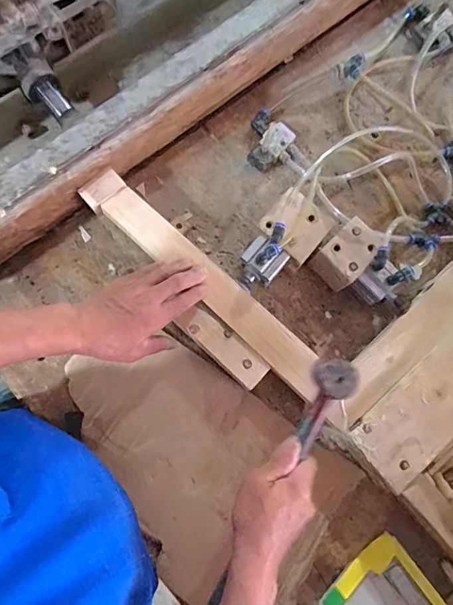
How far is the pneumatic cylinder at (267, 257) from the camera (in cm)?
58.6
